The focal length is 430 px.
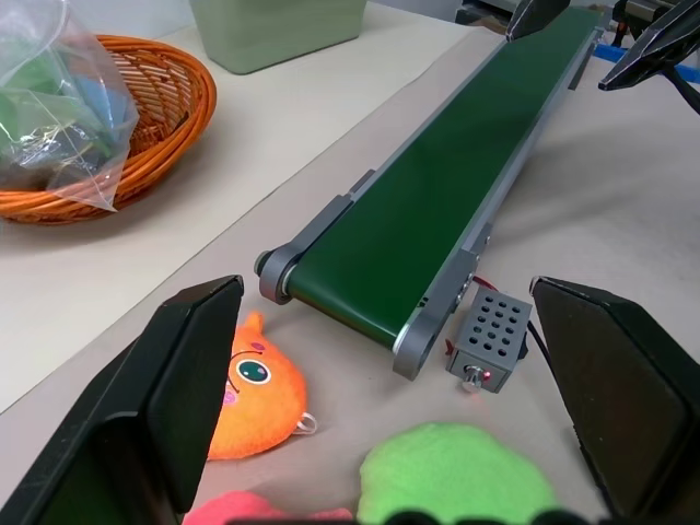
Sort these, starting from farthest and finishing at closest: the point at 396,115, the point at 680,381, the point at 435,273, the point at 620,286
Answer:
the point at 396,115 > the point at 620,286 > the point at 435,273 > the point at 680,381

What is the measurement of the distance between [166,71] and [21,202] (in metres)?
0.225

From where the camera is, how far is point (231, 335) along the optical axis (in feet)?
0.309

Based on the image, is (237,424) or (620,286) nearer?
(237,424)

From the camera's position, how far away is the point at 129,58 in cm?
45.7

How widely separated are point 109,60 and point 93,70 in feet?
0.077

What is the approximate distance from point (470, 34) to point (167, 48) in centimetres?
50.5

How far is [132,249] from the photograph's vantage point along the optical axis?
0.359 m

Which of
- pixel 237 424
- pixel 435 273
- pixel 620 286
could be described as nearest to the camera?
pixel 237 424

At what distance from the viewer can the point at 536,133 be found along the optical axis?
38.3 centimetres

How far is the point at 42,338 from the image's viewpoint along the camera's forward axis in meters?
0.300

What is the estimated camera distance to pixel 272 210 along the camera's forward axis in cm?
39.8

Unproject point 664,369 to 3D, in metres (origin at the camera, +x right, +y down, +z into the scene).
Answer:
(0.047, 0.016, 0.063)

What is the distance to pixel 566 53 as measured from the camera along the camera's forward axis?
495 mm

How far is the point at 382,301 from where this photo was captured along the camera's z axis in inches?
9.94

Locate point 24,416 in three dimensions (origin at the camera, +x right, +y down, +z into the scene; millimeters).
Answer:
(-202, 95, 264)

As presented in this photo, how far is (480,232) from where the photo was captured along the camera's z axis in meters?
0.292

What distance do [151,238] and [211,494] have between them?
8.76 inches

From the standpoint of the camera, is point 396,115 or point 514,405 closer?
point 514,405

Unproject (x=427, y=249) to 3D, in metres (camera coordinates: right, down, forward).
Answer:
(0.051, -0.009, 0.280)

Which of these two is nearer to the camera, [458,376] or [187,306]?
[187,306]

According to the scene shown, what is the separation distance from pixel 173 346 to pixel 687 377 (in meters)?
0.077

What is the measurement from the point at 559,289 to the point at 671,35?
166 millimetres
